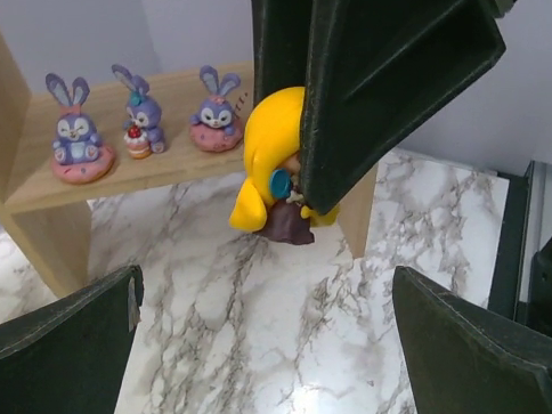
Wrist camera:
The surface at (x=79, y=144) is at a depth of 44.3 cm.
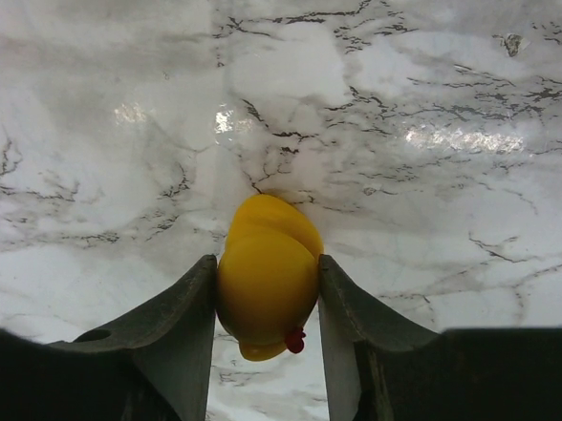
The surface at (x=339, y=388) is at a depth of 9.8 cm.
